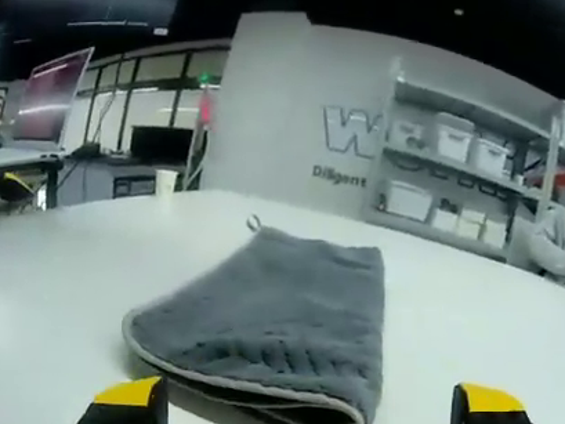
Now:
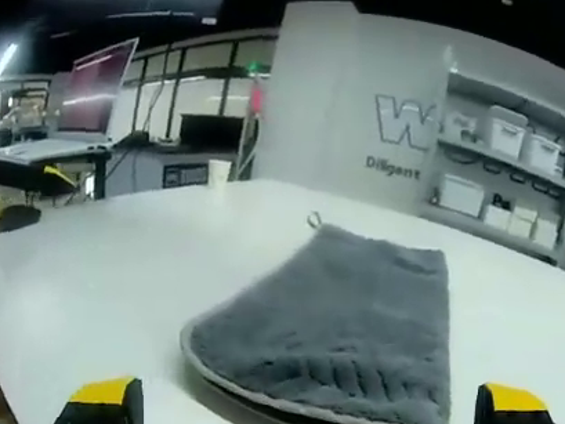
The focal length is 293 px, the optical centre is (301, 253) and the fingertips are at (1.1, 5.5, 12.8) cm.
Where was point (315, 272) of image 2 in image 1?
[253, 269]
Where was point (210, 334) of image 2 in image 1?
[148, 322]
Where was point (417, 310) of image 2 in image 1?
[351, 300]
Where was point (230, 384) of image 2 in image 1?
[165, 364]
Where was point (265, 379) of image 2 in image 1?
[198, 358]
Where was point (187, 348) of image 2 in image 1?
[128, 336]
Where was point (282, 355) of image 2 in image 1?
[214, 338]
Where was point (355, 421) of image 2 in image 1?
[281, 392]
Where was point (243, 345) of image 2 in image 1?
[180, 332]
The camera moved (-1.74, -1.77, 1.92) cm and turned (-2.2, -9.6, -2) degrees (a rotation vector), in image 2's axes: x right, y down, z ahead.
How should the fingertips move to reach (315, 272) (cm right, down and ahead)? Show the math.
Match in image 1: (253, 269)
Lens distortion: small
With the camera's turn undone = (253, 269) rotated by (2.2, 9.6, 2) degrees = (302, 257)
Disparity in y = 257 − 272 = -15 px
Pixels from centre = 257 − 253 = 4 px
Depth = (focal length × move down − pixels from centre × move ahead) / disparity = (293 × (-1.77) − 4 × 1.92) / (-15) = (-518.61 − 7.68) / (-15) = -526.29 / (-15) = 35.1 cm
Right of the camera = (x − centre x) × depth / focal length = (315 − 301) × 35.1 / 293 = 1.7 cm
Down from the camera = (y − centre y) × depth / focal length = (272 − 253) × 35.1 / 293 = 2.3 cm
Offset = (right, down, depth) − fingertips = (1.7, 2.3, 35.1) − (1.1, 5.5, 12.8) = (0.6, -3.2, 22.3) cm
Between the fingers? no
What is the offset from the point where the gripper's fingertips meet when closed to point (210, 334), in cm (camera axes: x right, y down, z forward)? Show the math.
Match in image 1: (148, 322)
Lens distortion: large, but it has little effect on this depth
With the camera's turn undone = (148, 322) rotated by (2.2, 9.6, 2) degrees = (205, 302)
Disparity in y = 302 − 334 = -32 px
Pixels from centre = 302 − 253 = 49 px
Depth = (focal length × move down − pixels from centre × move ahead) / disparity = (293 × (-1.77) − 49 × 1.92) / (-32) = (-518.61 − 94.08) / (-32) = -612.69 / (-32) = 19.1 cm
Right of the camera ≈ -6.4 cm
Down from the camera ≈ 5.7 cm
Offset = (right, down, depth) − fingertips = (-6.4, 5.7, 19.1) − (1.1, 5.5, 12.8) = (-7.5, 0.2, 6.3) cm
Between the fingers? no
